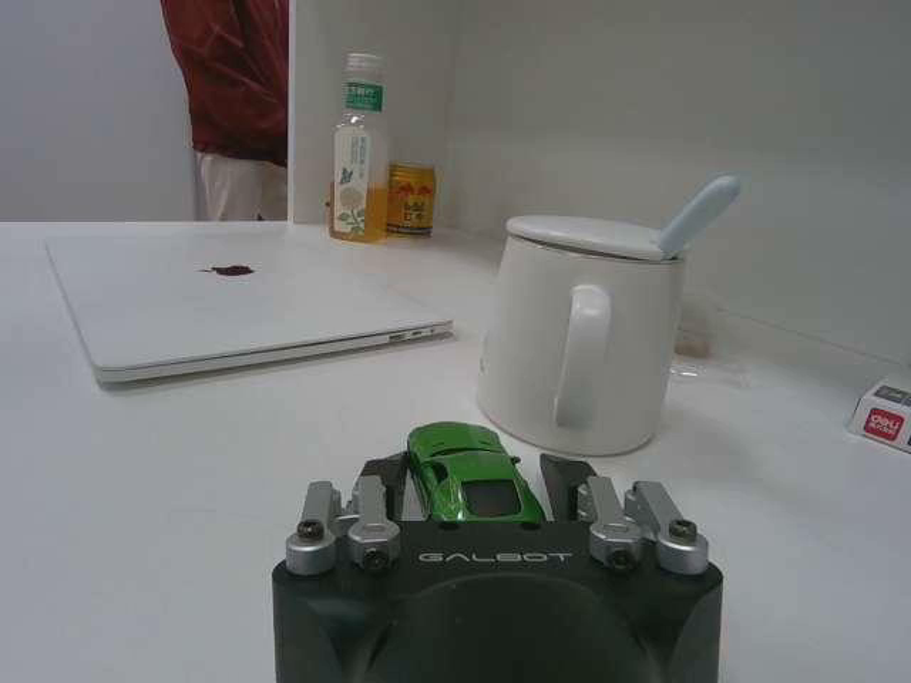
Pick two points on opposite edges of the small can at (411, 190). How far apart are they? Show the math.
Real size: about 8.5 cm
Edge pixels: (410, 234), (412, 164)
Apparent size = sqrt((412 - 410)^2 + (234 - 164)^2) = 70 px
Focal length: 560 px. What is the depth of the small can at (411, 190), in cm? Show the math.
Depth = focal length * real size / apparent size = 560 * 8.5 / 70 = 68.0 cm
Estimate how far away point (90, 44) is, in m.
1.61
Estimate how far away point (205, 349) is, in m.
0.29
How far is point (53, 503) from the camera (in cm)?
18.7
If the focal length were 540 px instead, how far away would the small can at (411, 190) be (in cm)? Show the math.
Depth = focal length * real size / apparent size = 540 * 8.5 / 70 = 65.6 cm
